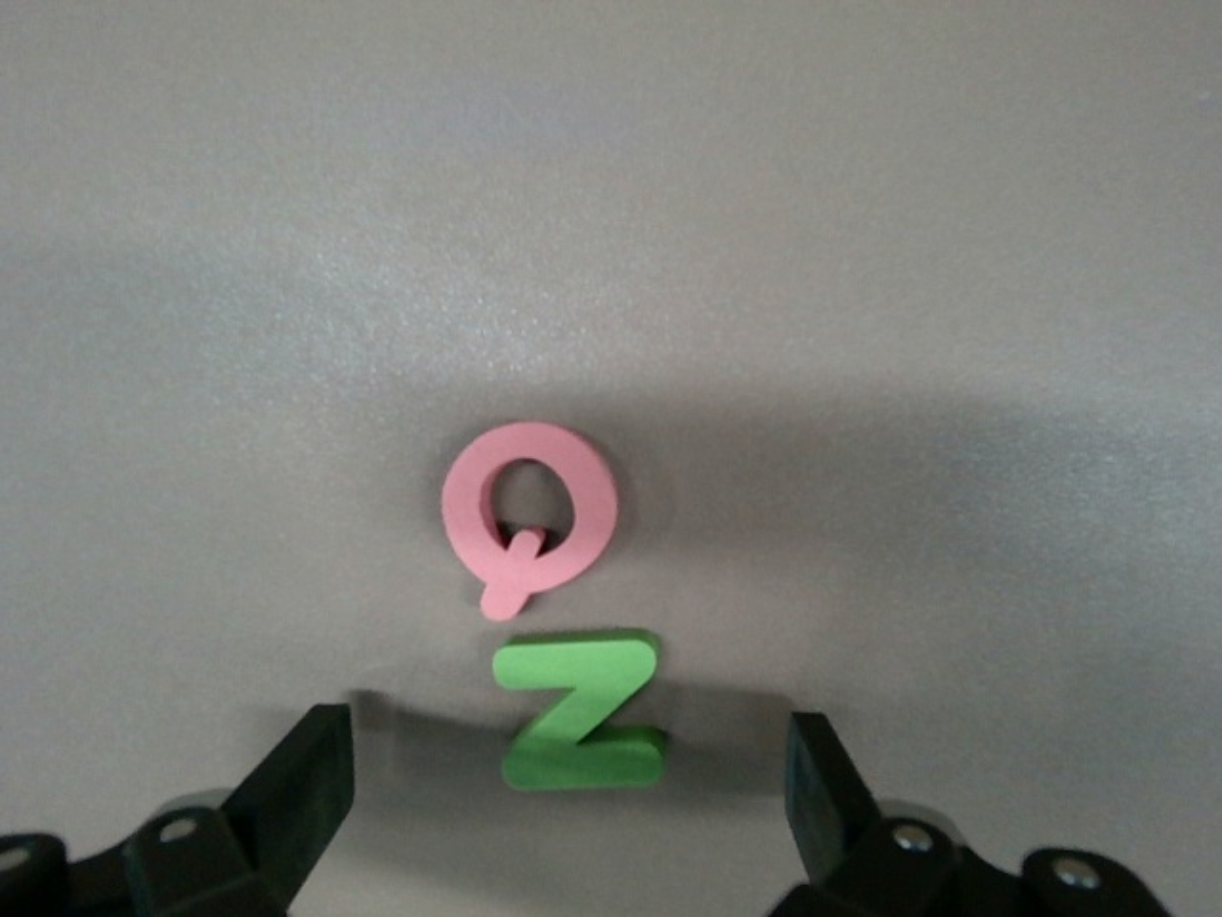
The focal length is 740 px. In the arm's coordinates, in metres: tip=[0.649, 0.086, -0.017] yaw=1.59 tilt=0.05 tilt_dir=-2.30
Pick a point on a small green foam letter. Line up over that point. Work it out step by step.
Small green foam letter: at (566, 749)
Where the gripper would land: (570, 746)
Error right in the image ≈ 0.002 m
Error up in the image ≈ 0.007 m
Image right, in the arm's axes = (cos(yaw), sin(yaw)) = (cos(1.59), sin(1.59)) = (-0.019, 1.000)
Image up, in the arm's axes = (-sin(yaw), cos(yaw)) = (-1.000, -0.019)
Move = error right × image right + error up × image up = 0.002 × (-0.019, 1.000) + 0.007 × (-1.000, -0.019) = (-0.007, 0.002) m
New position = tip + move = (0.649, 0.086) + (-0.007, 0.002) = (0.642, 0.088) m
Length of the move = √((-0.007)² + 0.002²) = 0.007 m
Already lined up (within 0.02 m)? 0.007 < 0.02, so yes
